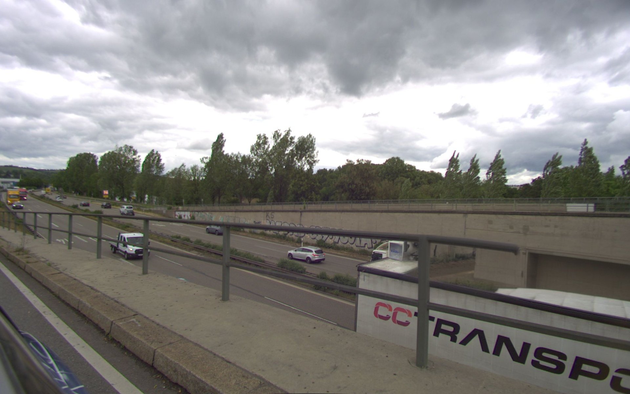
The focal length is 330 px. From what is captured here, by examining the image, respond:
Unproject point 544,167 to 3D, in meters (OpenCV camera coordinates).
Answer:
(26.68, -3.12, 37.20)

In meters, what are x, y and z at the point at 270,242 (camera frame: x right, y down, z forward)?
(-5.73, 6.51, 46.94)

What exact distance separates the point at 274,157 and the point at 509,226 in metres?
55.3

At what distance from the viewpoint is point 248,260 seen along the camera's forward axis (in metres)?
30.3

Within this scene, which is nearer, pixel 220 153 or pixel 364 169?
pixel 364 169

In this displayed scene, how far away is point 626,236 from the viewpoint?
24.2 meters

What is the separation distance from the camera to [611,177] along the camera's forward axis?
42856mm

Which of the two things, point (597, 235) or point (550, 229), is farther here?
point (550, 229)

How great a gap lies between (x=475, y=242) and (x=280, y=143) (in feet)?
150

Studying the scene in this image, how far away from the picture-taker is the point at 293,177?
202ft

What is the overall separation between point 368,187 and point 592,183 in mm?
26711

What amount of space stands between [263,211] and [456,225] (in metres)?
37.8

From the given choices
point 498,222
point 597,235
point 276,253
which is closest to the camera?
point 597,235

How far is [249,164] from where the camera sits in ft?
236

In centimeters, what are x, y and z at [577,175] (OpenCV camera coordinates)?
(3229, -236, 3946)

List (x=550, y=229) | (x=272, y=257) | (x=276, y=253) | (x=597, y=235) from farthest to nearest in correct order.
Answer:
(x=276, y=253), (x=272, y=257), (x=550, y=229), (x=597, y=235)

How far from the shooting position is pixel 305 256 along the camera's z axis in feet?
110

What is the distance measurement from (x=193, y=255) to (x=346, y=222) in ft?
60.1

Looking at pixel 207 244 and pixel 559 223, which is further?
pixel 207 244

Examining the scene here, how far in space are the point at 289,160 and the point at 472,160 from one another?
34.8m

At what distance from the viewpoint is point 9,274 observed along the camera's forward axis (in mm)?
7001

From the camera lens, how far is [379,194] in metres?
52.9

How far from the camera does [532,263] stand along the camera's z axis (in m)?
28.0
